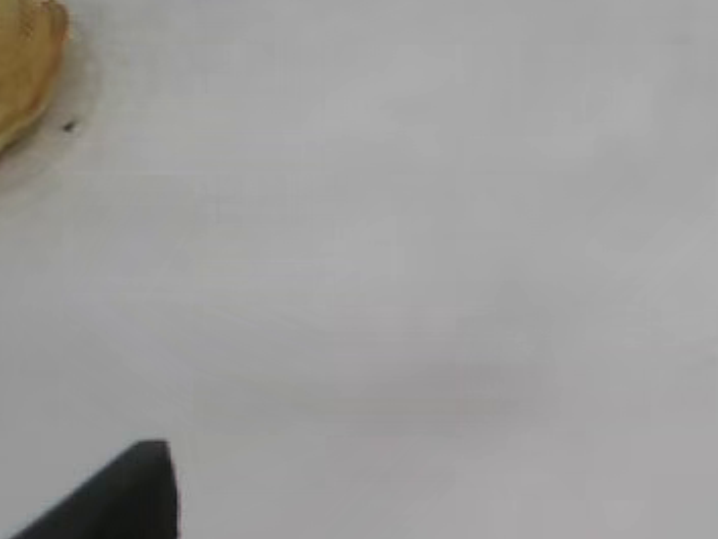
1. Point (509, 322) and point (53, 64): which is further from the camera? Tell me briefly.
In this photo, of point (509, 322) and point (53, 64), the more distant one is point (53, 64).
2. Which of the two, point (371, 531) or point (241, 224), is further from the camera? Tell me briefly.
Out of point (371, 531) and point (241, 224), the one further from the camera is point (241, 224).
3. Give me the depth of point (295, 432). Tell me briefly.
The distance between the lens and point (295, 432) is 37.0 centimeters.
